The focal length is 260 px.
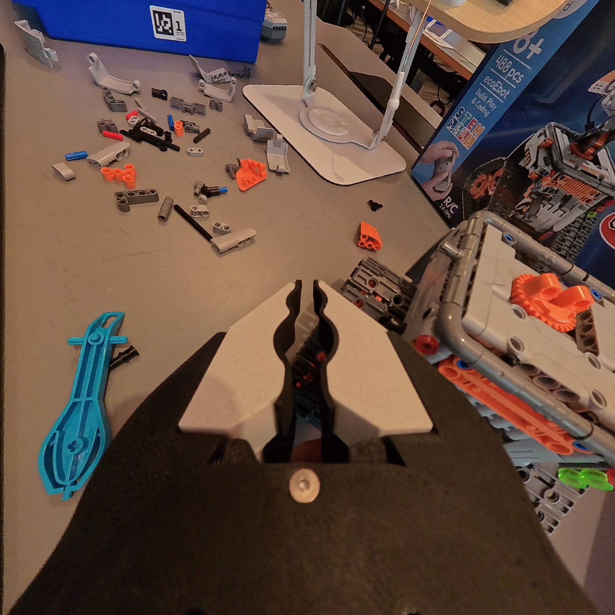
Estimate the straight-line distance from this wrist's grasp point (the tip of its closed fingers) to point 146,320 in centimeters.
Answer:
11.4

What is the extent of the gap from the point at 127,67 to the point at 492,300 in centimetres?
46.8

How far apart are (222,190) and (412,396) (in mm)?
250

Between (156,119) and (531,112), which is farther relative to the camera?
(156,119)

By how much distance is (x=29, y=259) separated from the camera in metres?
0.172

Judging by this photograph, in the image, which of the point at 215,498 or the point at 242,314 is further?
the point at 242,314

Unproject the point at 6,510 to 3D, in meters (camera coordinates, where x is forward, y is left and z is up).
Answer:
(0.116, 0.135, -0.091)

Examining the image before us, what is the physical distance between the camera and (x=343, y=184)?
316 millimetres

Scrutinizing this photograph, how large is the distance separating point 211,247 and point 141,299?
0.226ft

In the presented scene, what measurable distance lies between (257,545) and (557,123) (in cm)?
36.3

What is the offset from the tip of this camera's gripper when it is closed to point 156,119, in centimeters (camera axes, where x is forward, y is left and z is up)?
(12.5, 16.3, 18.7)

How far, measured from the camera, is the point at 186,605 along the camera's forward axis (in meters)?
0.037

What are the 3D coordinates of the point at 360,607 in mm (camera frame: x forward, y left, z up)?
(37, -8, -43)

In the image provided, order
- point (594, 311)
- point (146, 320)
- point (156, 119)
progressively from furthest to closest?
point (156, 119), point (146, 320), point (594, 311)

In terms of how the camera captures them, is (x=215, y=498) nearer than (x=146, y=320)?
Yes

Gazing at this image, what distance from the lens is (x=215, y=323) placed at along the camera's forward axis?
7.34 inches

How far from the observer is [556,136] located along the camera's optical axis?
23.3 centimetres

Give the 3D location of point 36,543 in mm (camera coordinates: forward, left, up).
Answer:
(113, 119, -103)

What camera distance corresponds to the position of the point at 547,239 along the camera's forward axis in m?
0.248

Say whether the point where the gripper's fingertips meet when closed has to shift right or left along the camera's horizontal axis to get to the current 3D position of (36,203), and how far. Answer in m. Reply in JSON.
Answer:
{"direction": "left", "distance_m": 0.204}

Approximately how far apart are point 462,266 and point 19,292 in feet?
0.819

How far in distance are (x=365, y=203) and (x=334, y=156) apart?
87 millimetres

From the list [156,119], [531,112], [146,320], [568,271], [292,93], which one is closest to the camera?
[568,271]

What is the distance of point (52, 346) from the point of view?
152mm

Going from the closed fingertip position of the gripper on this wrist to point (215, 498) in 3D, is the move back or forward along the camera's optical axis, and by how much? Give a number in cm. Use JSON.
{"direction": "back", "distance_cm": 10.5}

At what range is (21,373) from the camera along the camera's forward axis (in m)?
0.141

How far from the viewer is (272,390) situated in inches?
2.86
